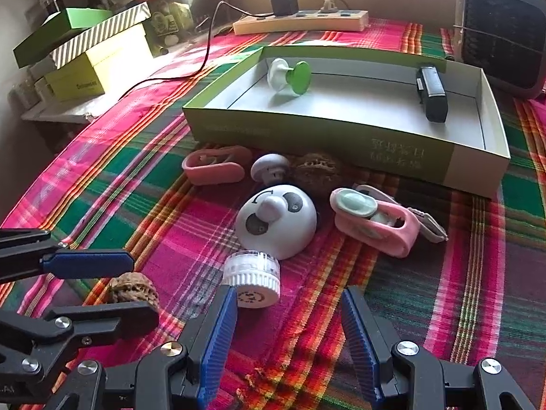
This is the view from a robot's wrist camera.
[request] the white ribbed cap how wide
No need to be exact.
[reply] Best guess: 3 centimetres.
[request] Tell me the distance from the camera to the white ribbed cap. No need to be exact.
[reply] Somewhere near 12 centimetres.
